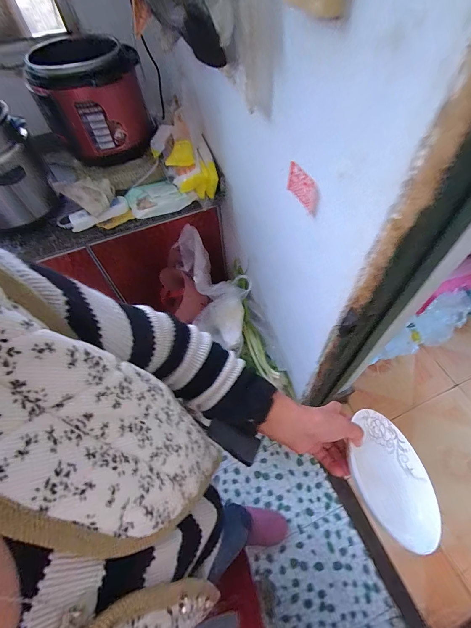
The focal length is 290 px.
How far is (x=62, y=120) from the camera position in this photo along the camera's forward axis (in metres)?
0.80

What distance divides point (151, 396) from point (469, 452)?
1.49 meters

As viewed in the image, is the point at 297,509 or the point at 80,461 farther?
the point at 297,509

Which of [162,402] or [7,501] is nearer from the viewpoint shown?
[7,501]

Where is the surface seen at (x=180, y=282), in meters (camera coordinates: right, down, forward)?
(-0.216, -0.124, 1.126)

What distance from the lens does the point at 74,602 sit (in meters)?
0.17

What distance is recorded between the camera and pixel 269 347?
97.2 centimetres

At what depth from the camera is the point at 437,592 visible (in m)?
0.95

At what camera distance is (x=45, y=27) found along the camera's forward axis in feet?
3.22

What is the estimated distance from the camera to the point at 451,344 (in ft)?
4.70

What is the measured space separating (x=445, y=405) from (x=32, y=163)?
1748 mm

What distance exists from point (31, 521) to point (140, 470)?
0.07 meters

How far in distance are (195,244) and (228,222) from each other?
141mm

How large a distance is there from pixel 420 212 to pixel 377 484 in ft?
1.24

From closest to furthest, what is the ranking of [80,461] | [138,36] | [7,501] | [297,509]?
[7,501] < [80,461] < [138,36] < [297,509]

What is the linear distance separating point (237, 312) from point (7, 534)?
2.715ft

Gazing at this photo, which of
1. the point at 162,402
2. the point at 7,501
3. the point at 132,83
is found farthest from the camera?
the point at 132,83

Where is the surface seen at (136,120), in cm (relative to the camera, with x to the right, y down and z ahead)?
(-31.1, -60.7, 89.3)

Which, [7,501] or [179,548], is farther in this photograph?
[179,548]

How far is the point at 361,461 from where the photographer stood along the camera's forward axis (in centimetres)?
44.0

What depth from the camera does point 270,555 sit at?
1.04 meters

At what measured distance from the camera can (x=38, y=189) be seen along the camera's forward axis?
2.572ft

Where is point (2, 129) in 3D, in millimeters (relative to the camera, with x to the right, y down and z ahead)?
(-584, -463, 716)
